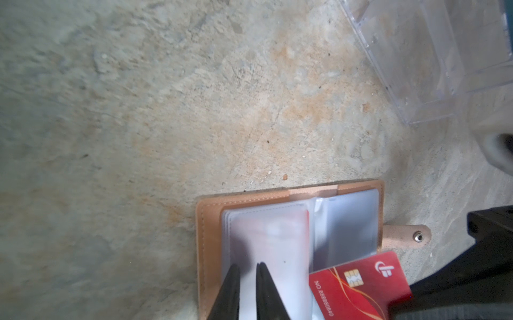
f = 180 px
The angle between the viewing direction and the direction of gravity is 27 deg.
